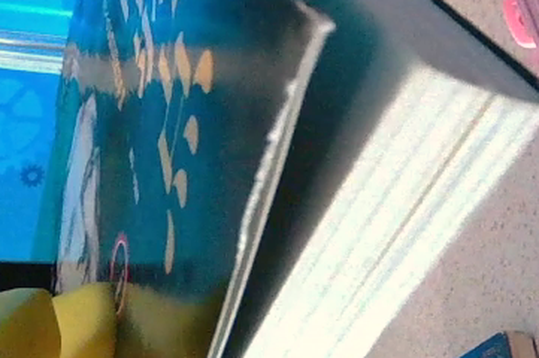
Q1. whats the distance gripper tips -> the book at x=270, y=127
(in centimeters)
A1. 4.9cm

